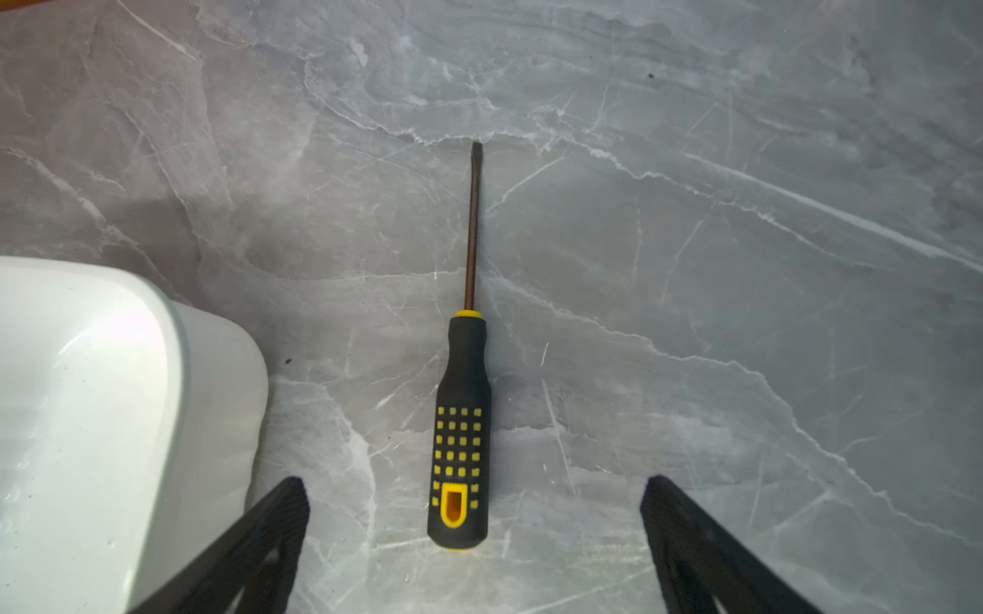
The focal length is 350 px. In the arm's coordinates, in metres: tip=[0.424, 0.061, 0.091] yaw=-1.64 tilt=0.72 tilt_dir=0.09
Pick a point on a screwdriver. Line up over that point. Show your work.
Screwdriver: pixel (458, 474)
Where the gripper would land: (501, 449)
Error right in the picture ≈ -0.016 m
Error up in the picture ≈ -0.006 m
Picture right, in the arm's axes = (cos(yaw), sin(yaw)) = (cos(-1.64), sin(-1.64)) = (-0.069, -0.998)
Picture up, in the arm's axes = (-sin(yaw), cos(yaw)) = (0.998, -0.069)
Move = error right × picture right + error up × picture up = -0.016 × (-0.069, -0.998) + (-0.006) × (0.998, -0.069) = (-0.005, 0.016) m
Target = tip + move = (0.424, 0.061) + (-0.005, 0.016) = (0.419, 0.077) m
Length of the move = √((-0.005)² + 0.016²) = 0.017 m
Lined up already (within 0.02 m)? 0.017 < 0.02, so yes
